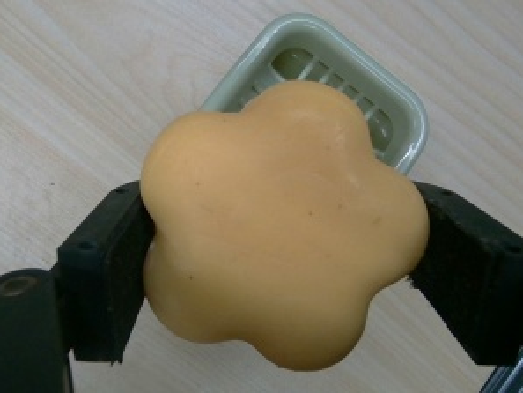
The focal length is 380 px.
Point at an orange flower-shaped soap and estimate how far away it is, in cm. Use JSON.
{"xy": [293, 221], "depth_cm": 7.4}
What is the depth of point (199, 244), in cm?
7.4
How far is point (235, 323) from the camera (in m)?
0.075
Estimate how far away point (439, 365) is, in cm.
19.4
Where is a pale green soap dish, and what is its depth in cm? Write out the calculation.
Position in the image: (300, 50)
Endpoints: (241, 56), (426, 116)
Size in the image = sqrt((426 - 241)^2 + (116 - 56)^2) = 194 px
Actual size ≈ 8.2 cm
Distance from the camera = focal length * actual size / size in the image = 380 * 8.2 / 194 = 16.1 cm
